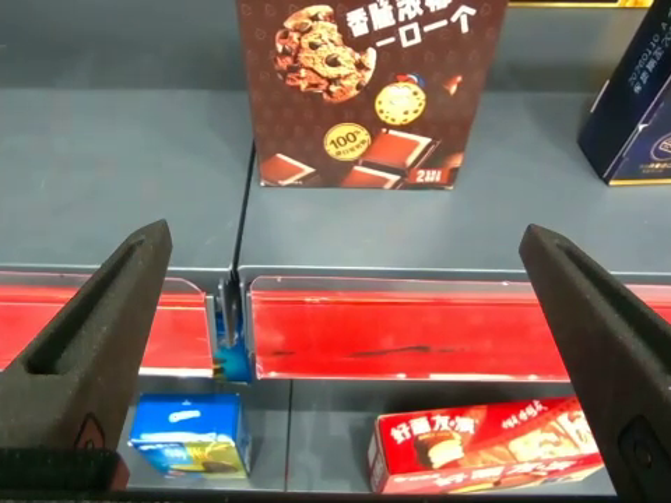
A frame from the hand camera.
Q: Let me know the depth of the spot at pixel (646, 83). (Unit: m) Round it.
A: 0.19
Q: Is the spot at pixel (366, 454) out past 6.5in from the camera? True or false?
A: true
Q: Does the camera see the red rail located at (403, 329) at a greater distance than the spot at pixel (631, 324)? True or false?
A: true
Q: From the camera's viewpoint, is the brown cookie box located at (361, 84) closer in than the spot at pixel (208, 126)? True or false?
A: true
